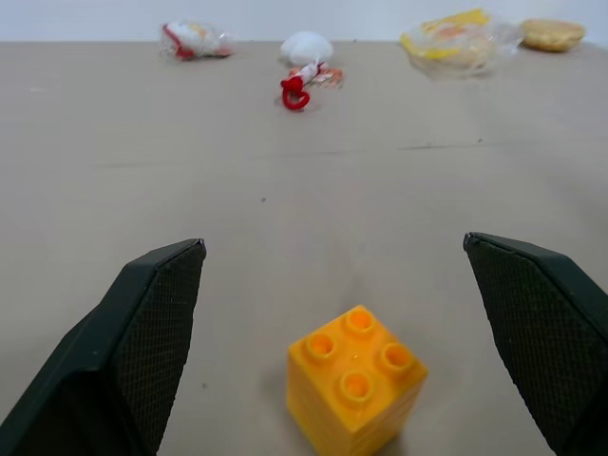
> How far is point (x=471, y=145) from me, looking through this camera? Use a full sentence.
The z-distance from the camera to point (x=471, y=145) is 34.3 centimetres.
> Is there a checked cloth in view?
no
> Camera distance of the studded yellow cube? Use a full sentence.
The depth of the studded yellow cube is 11.5 centimetres.
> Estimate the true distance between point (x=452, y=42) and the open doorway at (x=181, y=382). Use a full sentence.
I can't spot any open doorway.
> How far off is point (x=320, y=410) from point (x=565, y=259)? Use a full sentence.
The straight-line distance between point (x=565, y=259) and point (x=320, y=410) is 8.3 centimetres.
